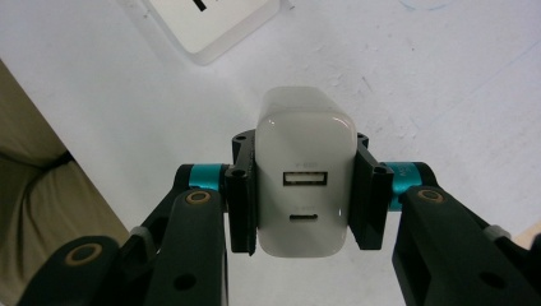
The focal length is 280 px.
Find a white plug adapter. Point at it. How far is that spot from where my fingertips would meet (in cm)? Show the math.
Where the fingertips would meet: pixel (292, 168), depth ≈ 11.2 cm
White plug adapter: pixel (305, 130), depth ≈ 8.6 cm
Forward = object depth − fingertip depth = 8.6 − 11.2 = -2.6 cm
Right of the fingertips ≈ 0.2 cm
Down from the fingertips ≈ -1.3 cm
Straight-line distance = √(forward² + right² + down²) = √((-2.6)² + 0.2² + (-1.3)²) = 2.9 cm
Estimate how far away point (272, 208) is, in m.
0.095
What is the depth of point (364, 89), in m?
0.232
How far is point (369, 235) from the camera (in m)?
0.087
